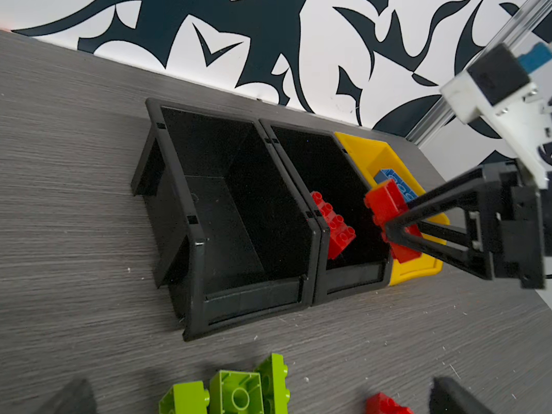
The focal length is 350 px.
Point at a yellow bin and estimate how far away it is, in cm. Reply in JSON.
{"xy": [371, 153], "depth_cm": 49.3}
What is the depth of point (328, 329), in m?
0.339
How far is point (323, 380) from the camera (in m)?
0.299
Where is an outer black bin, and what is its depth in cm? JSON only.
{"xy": [237, 232], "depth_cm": 36.0}
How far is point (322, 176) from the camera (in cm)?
43.0
